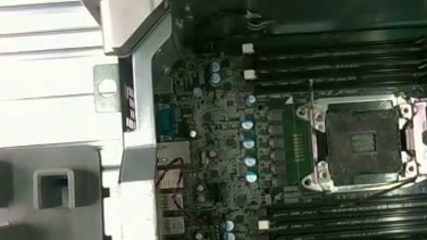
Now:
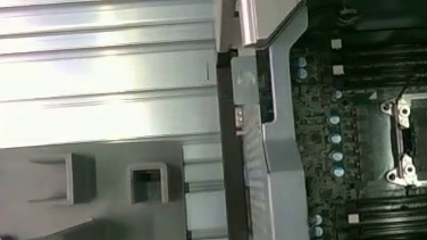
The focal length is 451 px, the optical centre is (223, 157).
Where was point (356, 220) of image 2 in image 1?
[265, 226]
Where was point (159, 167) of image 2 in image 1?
[66, 173]
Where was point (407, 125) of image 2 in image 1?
[323, 130]
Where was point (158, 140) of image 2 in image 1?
[76, 145]
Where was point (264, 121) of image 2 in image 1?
[125, 128]
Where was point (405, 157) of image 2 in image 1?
[321, 162]
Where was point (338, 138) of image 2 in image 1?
[251, 143]
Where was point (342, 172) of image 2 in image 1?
[254, 177]
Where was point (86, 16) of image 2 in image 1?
[5, 21]
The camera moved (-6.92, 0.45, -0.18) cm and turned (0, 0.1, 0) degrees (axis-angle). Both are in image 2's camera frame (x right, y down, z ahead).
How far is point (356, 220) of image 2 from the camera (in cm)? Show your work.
In image 1: (265, 226)
Lens distortion: small
Without the rotation = (265, 226) rotated by (0, -0.1, 0) degrees = (264, 226)
Parallax in x = 264 − 356 = -92 px
Pixels from centre = 264 − 223 = 41 px
Depth = (focal length × move right − pixels from centre × move ahead) / parallax = (451 × (-6.92) − 41 × (-0.18)) / (-92) = (-3120.92 − (-7.38)) / (-92) = -3113.54 / (-92) = 33.8 cm
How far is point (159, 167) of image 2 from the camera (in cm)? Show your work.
In image 1: (66, 173)
Lens distortion: small
Without the rotation = (66, 173) rotated by (0, -0.1, 0) degrees = (65, 173)
Parallax in x = 65 − 159 = -94 px
Pixels from centre = 65 − 223 = -158 px
Depth = (focal length × move right − pixels from centre × move ahead) / parallax = (451 × (-6.92) − (-158) × (-0.18)) / (-94) = (-3120.92 − 28.44) / (-94) = -3149.36 / (-94) = 33.5 cm
